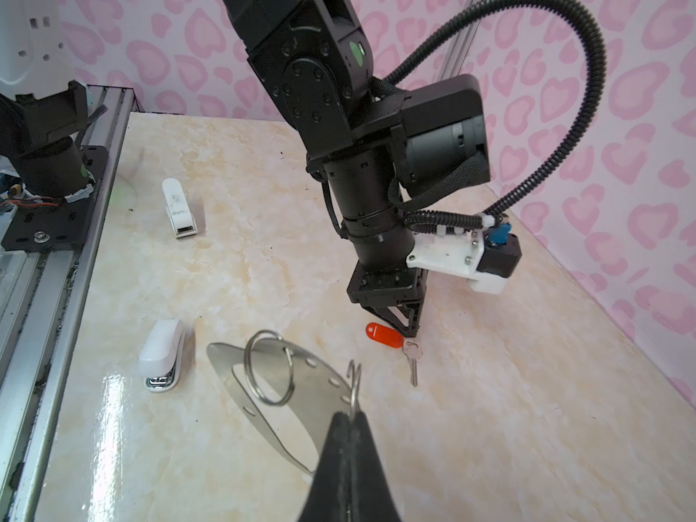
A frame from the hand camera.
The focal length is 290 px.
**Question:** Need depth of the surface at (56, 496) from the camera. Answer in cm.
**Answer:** 21.5 centimeters, roughly.

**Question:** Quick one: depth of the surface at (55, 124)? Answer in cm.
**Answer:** Depth: 30.8 centimeters.

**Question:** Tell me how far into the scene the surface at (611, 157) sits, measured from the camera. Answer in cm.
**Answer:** Depth: 48.2 centimeters.

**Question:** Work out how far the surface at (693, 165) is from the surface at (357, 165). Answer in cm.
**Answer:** About 50.3 centimeters.

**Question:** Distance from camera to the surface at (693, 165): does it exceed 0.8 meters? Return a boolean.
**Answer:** false

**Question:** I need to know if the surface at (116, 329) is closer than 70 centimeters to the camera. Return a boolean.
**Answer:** true

